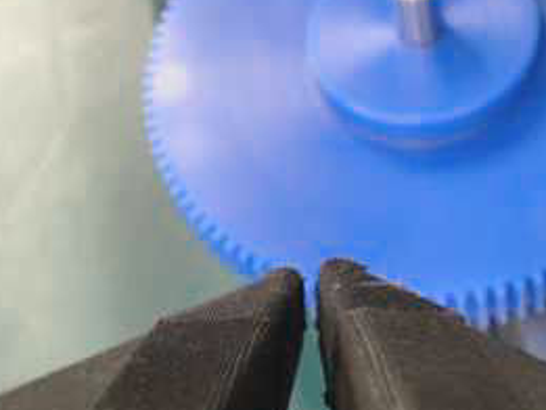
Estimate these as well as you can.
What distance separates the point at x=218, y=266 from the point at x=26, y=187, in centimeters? 7.1 centimeters
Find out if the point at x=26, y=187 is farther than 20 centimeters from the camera yes
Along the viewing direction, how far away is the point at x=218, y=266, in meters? 0.395 meters
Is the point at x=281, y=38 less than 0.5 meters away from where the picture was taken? yes
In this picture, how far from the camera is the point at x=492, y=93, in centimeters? 33.4 centimeters
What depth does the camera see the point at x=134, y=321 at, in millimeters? 391 millimeters
